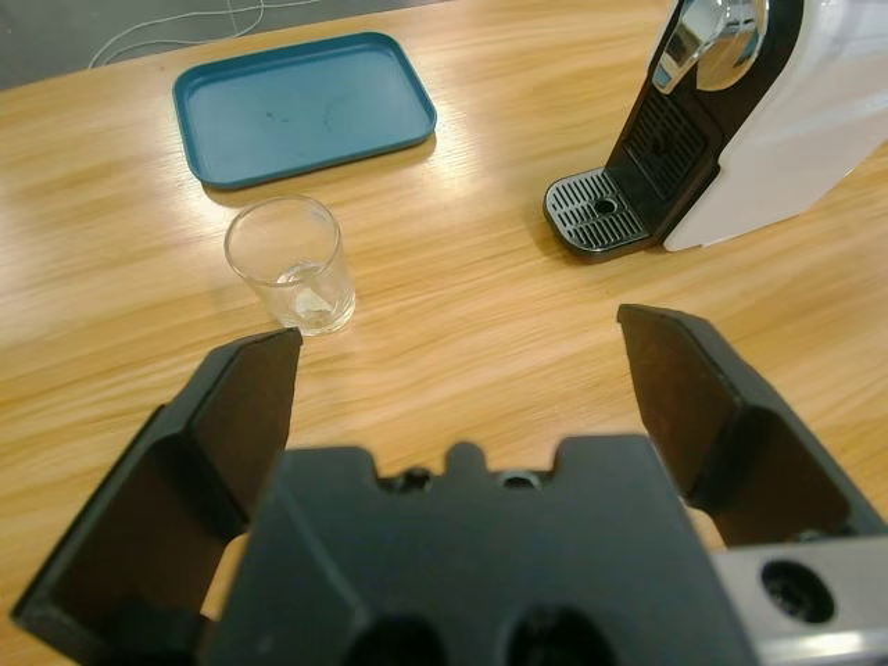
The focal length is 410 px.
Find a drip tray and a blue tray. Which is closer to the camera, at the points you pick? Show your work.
Drip tray: at (593, 218), depth ~ 36.3 cm
Blue tray: at (303, 107), depth ~ 41.8 cm
Depths: 36.3 < 41.8
Closer to the camera: drip tray
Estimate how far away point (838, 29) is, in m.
0.203
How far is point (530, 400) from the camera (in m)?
0.324
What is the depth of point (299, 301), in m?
0.279
